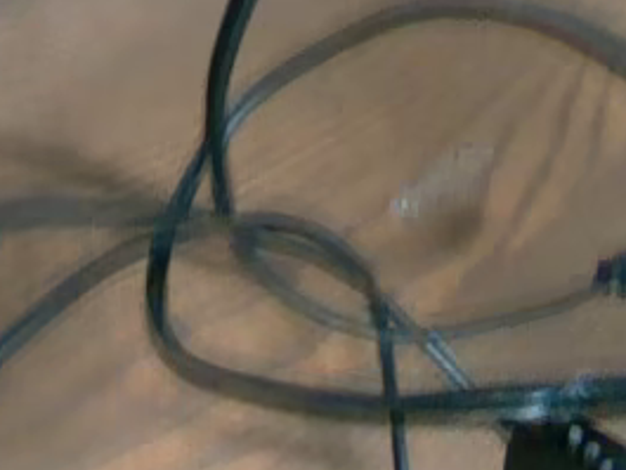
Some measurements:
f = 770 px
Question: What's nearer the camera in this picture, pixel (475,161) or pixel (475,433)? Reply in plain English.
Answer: Pixel (475,433) is closer.

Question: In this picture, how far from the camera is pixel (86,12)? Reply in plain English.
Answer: Roughly 11.9in.

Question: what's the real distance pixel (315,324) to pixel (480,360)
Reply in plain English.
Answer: Around 3.0in, point to point.

